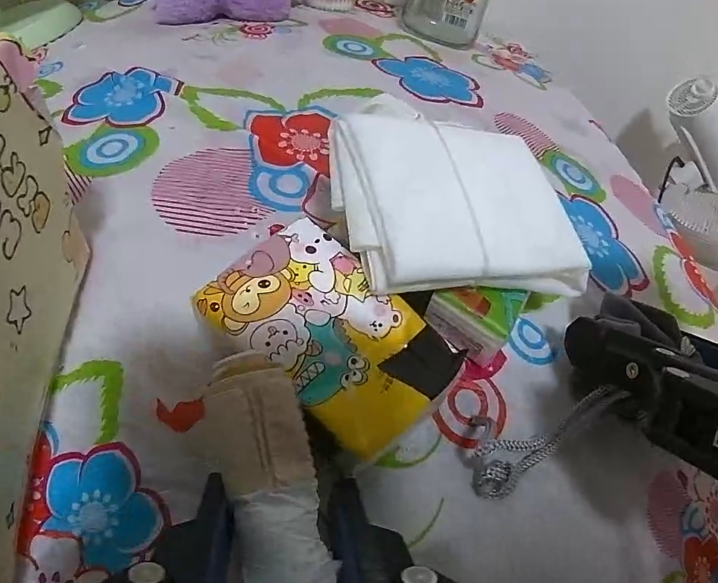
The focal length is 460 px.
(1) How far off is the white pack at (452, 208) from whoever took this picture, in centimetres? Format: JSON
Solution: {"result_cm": 13.7}
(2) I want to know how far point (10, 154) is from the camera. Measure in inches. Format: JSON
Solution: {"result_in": 3.4}
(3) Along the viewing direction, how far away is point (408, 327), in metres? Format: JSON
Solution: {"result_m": 0.138}
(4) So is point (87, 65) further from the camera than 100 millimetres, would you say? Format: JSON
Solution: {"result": true}
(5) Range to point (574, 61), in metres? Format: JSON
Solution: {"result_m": 0.557}
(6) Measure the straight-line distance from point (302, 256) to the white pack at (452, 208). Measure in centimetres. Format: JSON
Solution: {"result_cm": 5.0}
